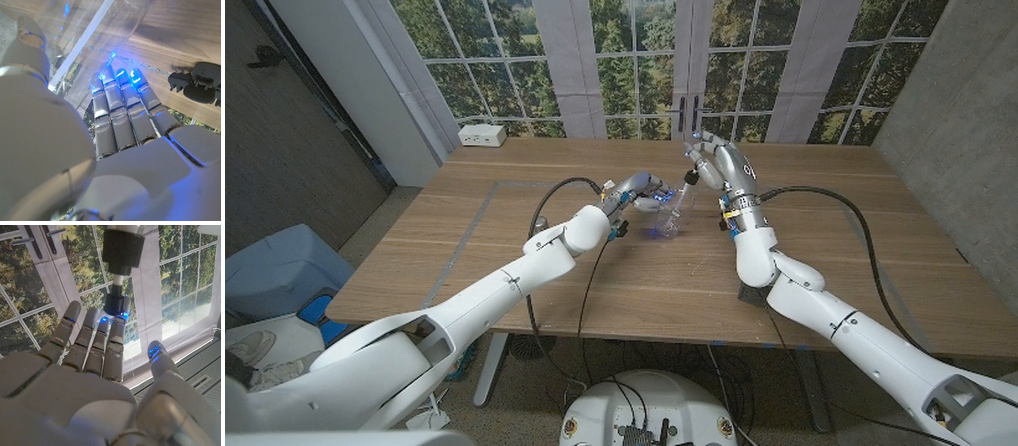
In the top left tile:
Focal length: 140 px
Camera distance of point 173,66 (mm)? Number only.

217

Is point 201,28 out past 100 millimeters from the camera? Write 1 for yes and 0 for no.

1

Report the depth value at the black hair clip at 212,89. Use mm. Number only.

161

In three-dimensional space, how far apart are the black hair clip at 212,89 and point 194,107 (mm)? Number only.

189

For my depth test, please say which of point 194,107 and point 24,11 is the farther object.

point 24,11

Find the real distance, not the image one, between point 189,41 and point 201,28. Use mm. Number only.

23

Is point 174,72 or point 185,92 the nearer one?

point 185,92

